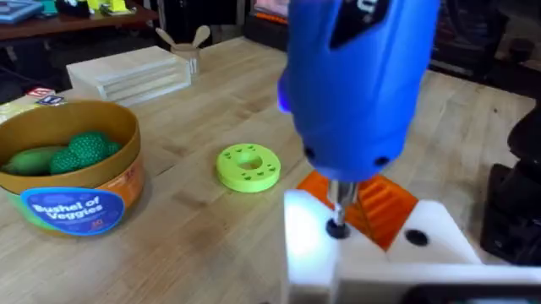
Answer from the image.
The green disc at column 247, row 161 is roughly 8.5 cm across.
